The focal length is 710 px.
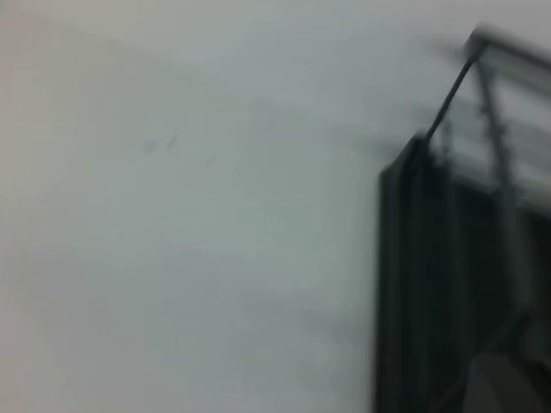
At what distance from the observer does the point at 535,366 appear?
0.353 ft

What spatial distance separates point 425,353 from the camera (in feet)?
1.318

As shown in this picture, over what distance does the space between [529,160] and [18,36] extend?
0.419m

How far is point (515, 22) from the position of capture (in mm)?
538

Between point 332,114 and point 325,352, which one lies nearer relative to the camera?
point 325,352

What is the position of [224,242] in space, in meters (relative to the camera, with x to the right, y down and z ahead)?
(-0.032, 0.023, 0.446)

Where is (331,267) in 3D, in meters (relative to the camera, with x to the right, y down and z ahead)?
(0.037, 0.040, 0.463)

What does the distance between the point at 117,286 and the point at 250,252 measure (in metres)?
0.094

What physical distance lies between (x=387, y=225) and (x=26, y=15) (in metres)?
0.321

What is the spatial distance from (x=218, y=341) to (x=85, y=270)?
0.084m

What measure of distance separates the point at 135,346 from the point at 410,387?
152 mm

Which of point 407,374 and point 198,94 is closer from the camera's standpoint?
point 407,374

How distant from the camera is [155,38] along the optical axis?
579 mm

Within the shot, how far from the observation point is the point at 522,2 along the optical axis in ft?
1.719

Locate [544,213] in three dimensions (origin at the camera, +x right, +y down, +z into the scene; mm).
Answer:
(222, 6, 600)

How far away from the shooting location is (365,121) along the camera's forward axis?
610mm

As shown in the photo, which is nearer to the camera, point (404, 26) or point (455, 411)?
point (455, 411)

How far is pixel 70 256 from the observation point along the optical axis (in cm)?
39.5

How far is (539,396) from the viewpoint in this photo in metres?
0.097

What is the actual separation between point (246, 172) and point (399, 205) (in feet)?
0.375

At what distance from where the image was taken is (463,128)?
1.943ft
